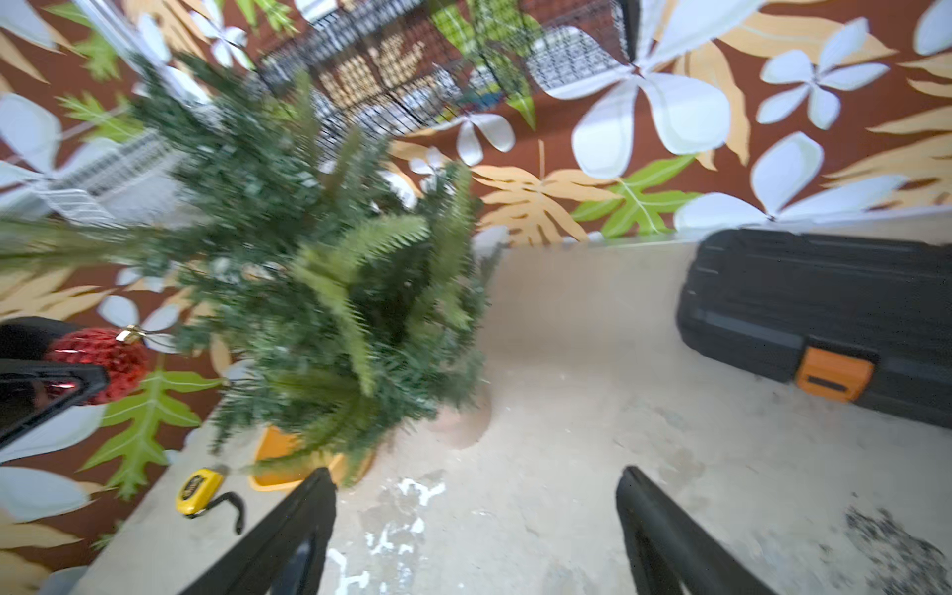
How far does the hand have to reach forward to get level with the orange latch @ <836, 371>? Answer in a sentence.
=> I'd say 15.7 centimeters.
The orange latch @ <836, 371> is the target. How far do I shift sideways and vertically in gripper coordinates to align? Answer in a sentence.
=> You'd move 29.4 centimeters right and 8.5 centimeters down.
